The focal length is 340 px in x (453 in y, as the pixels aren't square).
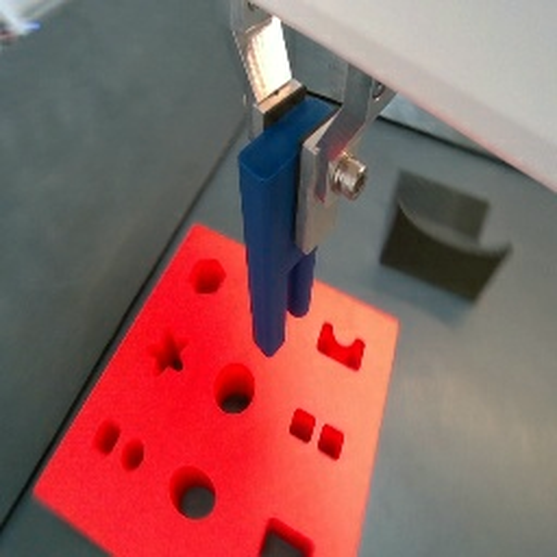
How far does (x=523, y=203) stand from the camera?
489mm

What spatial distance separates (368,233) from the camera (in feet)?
1.478

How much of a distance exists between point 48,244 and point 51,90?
0.381ft

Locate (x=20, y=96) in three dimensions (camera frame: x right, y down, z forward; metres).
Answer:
(-0.232, -0.128, 0.312)

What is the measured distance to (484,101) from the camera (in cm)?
6.1

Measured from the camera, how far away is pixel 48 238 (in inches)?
12.65

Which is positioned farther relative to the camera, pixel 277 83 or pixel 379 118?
pixel 379 118

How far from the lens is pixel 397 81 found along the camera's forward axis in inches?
2.76

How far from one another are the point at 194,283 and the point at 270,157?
25.3 cm

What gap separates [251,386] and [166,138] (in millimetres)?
263

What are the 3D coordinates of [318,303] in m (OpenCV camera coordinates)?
(0.046, 0.017, 0.337)

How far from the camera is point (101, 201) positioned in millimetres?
362

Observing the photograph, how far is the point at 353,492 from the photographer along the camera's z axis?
0.258m

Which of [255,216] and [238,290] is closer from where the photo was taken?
[255,216]

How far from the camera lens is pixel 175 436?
27.3 centimetres

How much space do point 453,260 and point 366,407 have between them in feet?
0.601

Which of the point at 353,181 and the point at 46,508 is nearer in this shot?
the point at 353,181

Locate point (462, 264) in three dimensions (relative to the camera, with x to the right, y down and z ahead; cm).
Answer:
(21.4, -1.4, 38.0)

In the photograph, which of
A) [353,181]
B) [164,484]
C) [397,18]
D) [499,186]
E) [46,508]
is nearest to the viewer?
[397,18]

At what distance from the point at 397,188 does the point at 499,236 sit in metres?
0.147

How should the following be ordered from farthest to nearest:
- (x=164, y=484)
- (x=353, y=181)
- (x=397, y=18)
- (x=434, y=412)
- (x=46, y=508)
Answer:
(x=434, y=412) > (x=46, y=508) > (x=164, y=484) > (x=353, y=181) > (x=397, y=18)

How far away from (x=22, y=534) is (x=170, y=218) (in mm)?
271

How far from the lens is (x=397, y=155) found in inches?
20.80
